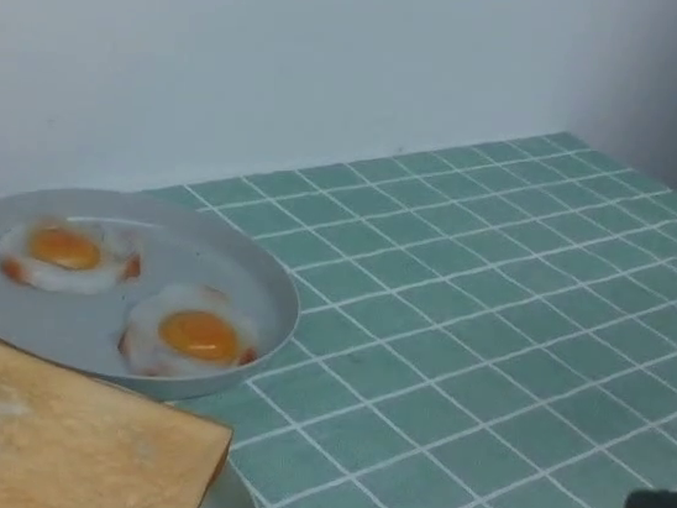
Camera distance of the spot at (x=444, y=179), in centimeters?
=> 86.3
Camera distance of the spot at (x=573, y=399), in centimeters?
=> 61.8
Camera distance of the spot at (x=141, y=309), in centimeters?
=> 57.3
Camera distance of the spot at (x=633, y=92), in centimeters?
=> 107.5
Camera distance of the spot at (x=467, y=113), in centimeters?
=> 91.5
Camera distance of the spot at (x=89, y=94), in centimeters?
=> 65.0
